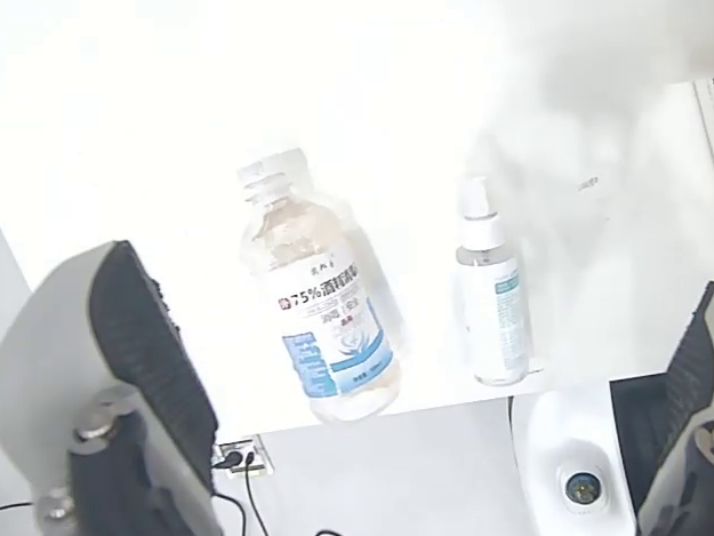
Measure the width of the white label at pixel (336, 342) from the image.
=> roughly 6.0 centimetres
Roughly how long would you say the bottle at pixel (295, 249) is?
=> roughly 17.4 centimetres
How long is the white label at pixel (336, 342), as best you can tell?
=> roughly 8.9 centimetres
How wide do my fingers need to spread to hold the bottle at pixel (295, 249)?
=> roughly 5.9 centimetres
